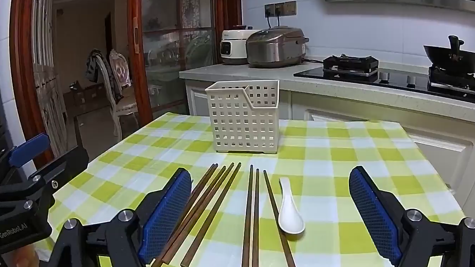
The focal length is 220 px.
- Edge to edge, how wide is the cream perforated utensil basket (millimeters)? A rough figure will do. Leave out the unit.
= 145
- The black wok — depth (millimeters)? A rough figure will do. Leave out the unit.
= 564
- Which is nearer to the camera, would you say: the white spoon or the cream perforated utensil basket?
= white spoon
